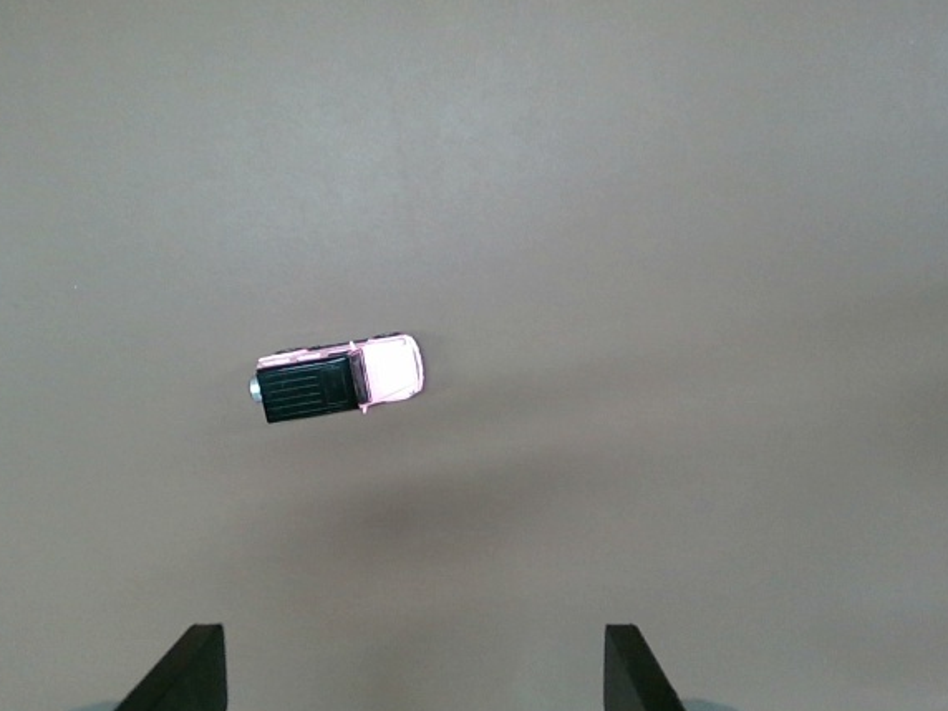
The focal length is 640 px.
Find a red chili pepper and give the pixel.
Not in the image.

